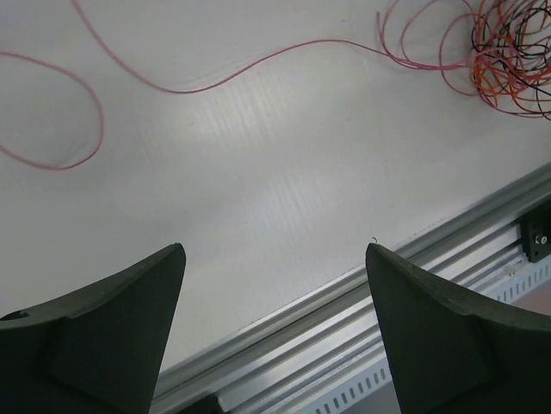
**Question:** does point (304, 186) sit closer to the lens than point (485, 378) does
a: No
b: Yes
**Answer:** a: No

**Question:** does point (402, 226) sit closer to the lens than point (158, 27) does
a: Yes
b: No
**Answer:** b: No

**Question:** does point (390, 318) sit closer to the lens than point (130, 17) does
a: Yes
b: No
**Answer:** a: Yes

